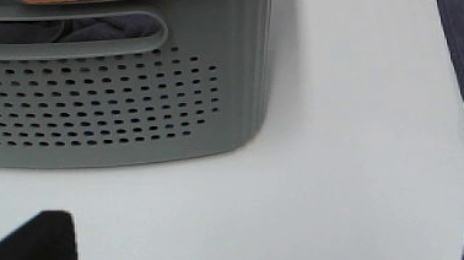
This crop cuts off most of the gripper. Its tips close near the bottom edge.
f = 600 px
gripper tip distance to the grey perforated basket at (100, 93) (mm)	263
